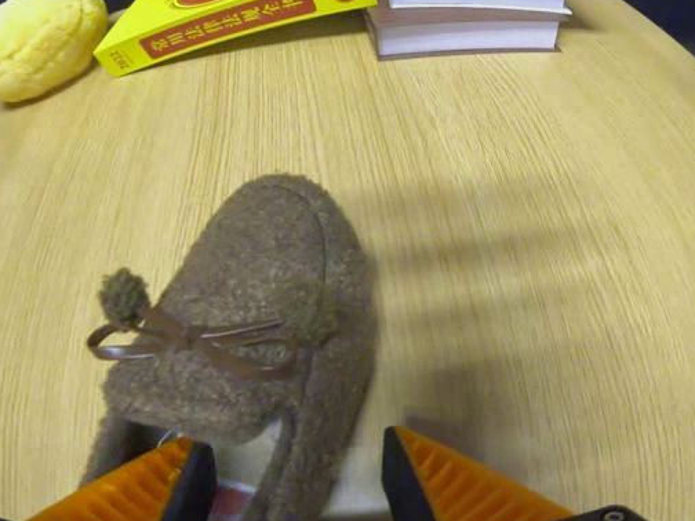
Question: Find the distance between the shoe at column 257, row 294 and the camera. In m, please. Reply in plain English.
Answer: From the lens, the shoe at column 257, row 294 is about 0.156 metres away.

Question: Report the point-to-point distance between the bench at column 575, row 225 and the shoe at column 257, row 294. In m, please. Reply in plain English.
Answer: The bench at column 575, row 225 and the shoe at column 257, row 294 sit about 0.180 metres from each other.

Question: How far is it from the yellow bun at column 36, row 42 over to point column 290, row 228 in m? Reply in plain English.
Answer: The real-world distance between the yellow bun at column 36, row 42 and point column 290, row 228 is approximately 0.391 metres.

